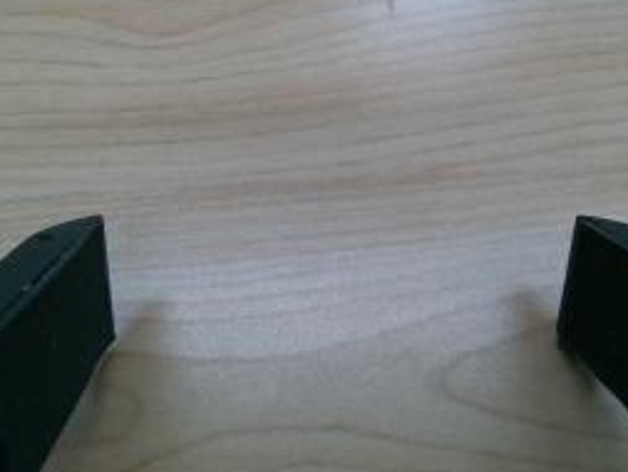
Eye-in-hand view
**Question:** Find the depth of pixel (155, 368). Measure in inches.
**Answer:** 3.9

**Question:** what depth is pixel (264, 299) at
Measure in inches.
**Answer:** 4.2

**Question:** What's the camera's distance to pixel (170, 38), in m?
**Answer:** 0.137

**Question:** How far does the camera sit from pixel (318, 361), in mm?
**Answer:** 100

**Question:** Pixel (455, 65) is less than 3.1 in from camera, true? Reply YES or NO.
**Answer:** NO.

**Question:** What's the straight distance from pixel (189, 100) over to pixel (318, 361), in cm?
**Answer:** 7.0

